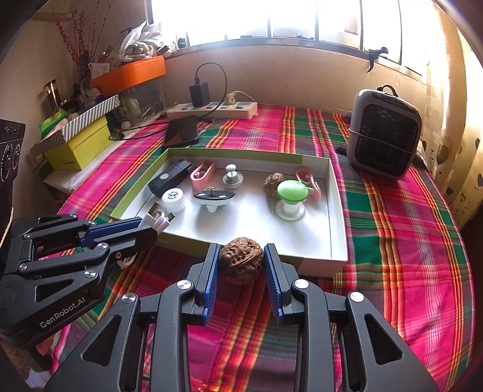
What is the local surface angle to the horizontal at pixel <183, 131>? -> 1 degree
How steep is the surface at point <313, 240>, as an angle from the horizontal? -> 2 degrees
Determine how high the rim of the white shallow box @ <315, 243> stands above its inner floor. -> 0.03 m
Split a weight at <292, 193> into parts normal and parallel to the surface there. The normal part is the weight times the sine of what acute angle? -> 85 degrees
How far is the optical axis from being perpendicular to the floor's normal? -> 44 degrees
